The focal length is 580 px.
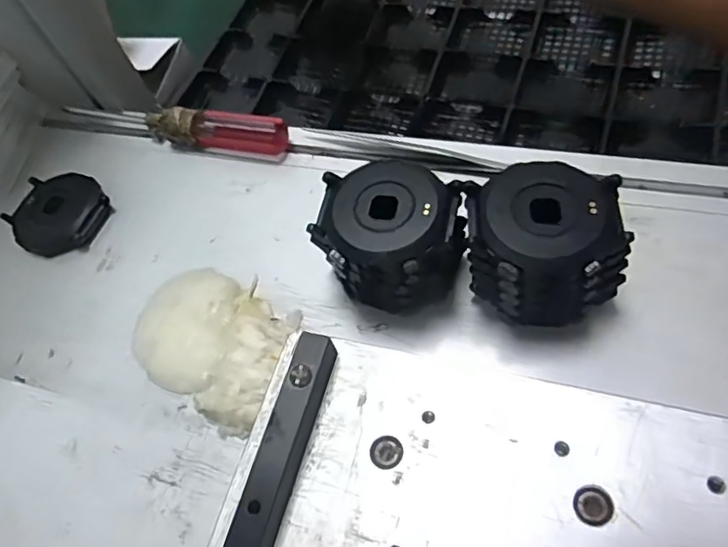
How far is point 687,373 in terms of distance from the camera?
0.212 m

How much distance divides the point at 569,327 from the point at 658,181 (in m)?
0.085

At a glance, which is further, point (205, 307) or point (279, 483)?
point (205, 307)

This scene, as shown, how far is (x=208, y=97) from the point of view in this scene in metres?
0.532

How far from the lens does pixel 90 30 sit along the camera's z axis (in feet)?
1.054

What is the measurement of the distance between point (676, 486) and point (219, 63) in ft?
1.727

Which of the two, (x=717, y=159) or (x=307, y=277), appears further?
(x=717, y=159)

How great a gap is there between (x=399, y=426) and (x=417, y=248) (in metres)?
0.064

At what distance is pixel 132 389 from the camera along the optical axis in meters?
0.251

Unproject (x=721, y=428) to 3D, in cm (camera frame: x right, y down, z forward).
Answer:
(10.2, 4.4, 16.5)

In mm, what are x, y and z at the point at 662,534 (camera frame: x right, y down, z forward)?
(80, 70, 155)

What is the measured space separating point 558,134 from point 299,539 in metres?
0.370

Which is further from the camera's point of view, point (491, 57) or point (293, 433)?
point (491, 57)

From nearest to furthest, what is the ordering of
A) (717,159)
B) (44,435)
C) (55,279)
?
1. (44,435)
2. (55,279)
3. (717,159)

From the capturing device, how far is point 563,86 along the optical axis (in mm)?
459

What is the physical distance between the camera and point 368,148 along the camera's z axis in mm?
297

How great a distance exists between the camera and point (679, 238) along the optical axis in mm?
240

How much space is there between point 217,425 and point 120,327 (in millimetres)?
73

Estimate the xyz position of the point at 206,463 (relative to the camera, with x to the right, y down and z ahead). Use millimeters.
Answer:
(-56, 68, 206)

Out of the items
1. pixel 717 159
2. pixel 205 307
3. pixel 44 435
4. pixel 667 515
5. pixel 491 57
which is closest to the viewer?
pixel 667 515

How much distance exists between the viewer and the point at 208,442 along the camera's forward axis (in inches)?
8.29

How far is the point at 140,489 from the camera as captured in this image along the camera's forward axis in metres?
0.205

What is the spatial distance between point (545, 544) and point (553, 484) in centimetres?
1.6
